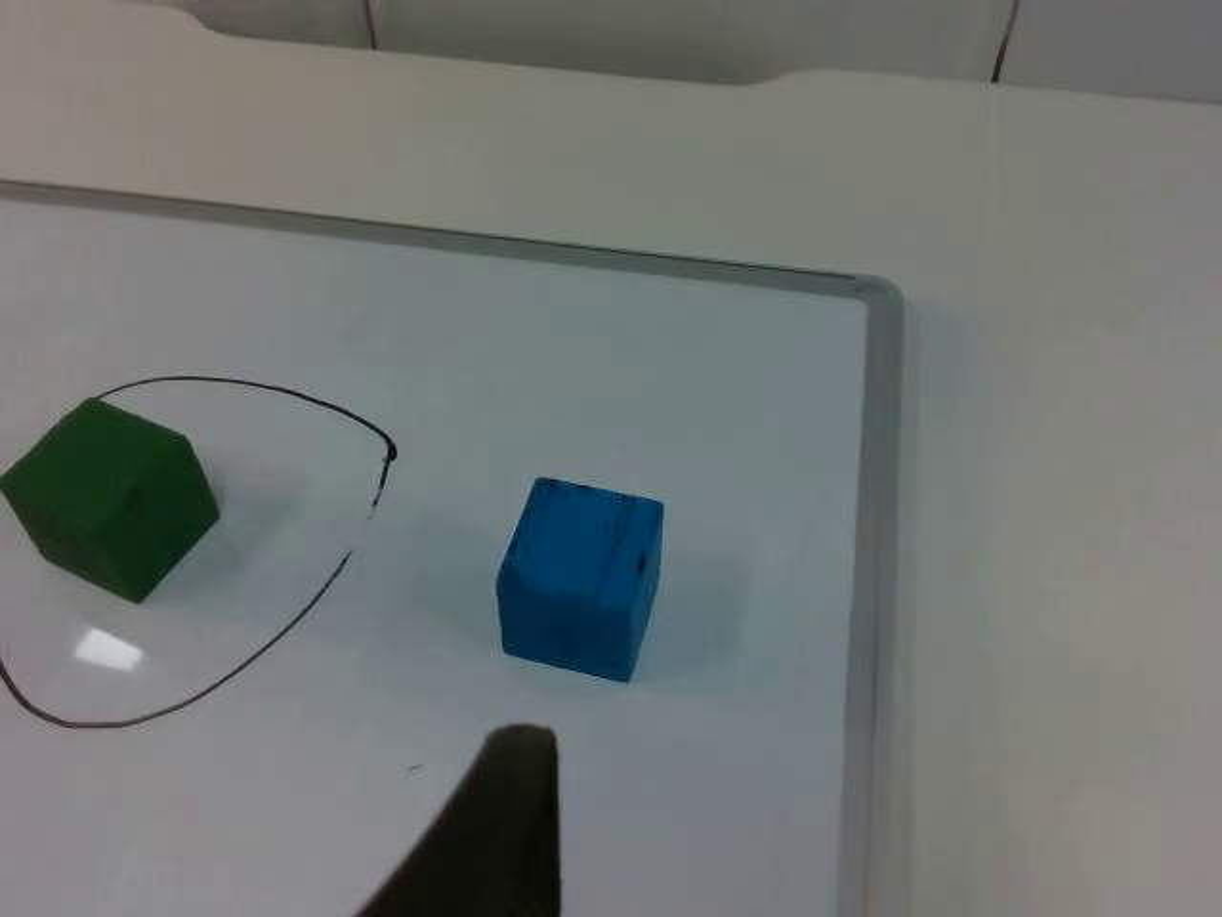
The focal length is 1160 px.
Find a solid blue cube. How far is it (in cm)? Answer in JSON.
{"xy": [583, 579], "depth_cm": 39.3}
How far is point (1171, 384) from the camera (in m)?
0.52
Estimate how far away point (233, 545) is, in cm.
46.6
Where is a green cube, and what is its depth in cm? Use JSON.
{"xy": [107, 497], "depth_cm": 41.8}
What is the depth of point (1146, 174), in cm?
61.9
